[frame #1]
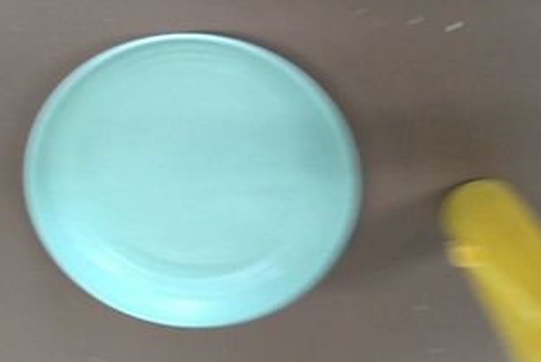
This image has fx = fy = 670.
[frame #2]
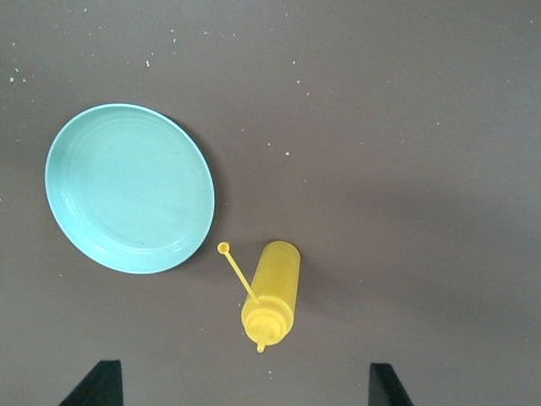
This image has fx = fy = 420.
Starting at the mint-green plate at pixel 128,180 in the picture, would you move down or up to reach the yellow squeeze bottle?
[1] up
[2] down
2
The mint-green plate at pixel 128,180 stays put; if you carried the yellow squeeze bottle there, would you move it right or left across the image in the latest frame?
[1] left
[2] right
1
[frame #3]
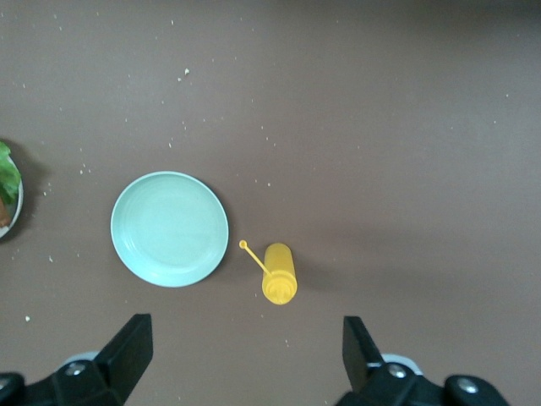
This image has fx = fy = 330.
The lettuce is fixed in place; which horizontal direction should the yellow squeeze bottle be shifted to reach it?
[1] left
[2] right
1
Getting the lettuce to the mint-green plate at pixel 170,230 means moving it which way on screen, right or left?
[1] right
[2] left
1
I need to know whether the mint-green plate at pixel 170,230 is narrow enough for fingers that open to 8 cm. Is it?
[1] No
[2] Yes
1
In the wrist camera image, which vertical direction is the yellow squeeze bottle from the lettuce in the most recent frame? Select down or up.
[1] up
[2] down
2
